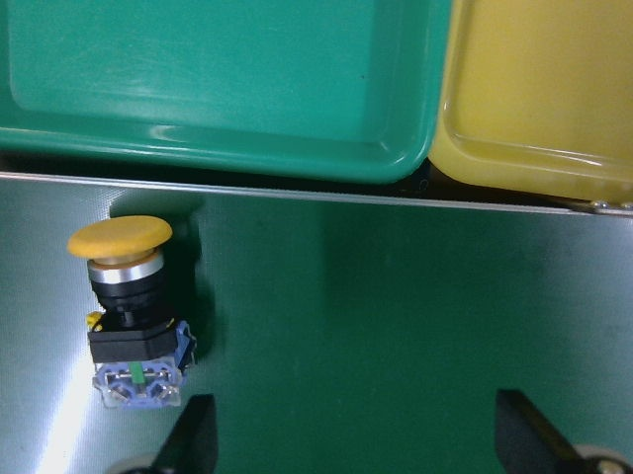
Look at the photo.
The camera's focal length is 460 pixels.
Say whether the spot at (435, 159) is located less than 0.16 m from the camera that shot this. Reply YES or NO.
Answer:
NO.
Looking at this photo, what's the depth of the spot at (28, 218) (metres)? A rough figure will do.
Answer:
Approx. 0.20 m.
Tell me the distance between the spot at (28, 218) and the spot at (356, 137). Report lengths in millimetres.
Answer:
Approx. 165 mm.
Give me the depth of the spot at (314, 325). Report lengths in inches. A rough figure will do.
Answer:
Approx. 8 in.
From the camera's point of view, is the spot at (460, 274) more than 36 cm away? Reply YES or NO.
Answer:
NO.
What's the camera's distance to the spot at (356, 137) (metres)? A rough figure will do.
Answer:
Approx. 0.26 m.
